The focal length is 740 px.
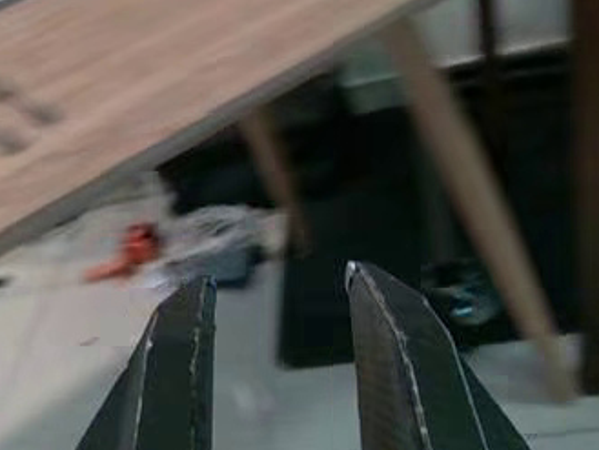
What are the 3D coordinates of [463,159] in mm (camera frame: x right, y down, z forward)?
(181, -75, 845)

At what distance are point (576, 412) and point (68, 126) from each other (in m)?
0.809

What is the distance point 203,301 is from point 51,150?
49.6 cm

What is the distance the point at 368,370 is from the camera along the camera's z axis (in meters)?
0.091

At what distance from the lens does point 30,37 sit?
87.0cm

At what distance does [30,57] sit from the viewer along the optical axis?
0.793 meters

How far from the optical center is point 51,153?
54.8 cm

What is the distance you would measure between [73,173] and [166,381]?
0.461 m

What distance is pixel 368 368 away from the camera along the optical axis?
0.298ft

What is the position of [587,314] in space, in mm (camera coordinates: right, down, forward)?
(375, 116, 1016)

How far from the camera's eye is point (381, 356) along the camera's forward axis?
8.8cm

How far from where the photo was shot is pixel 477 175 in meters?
0.860

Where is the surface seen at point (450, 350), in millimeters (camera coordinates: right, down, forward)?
(17, 14, 86)

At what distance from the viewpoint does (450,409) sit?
7.7 centimetres

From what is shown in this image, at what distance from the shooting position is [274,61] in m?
0.601

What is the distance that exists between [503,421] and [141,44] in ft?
2.291
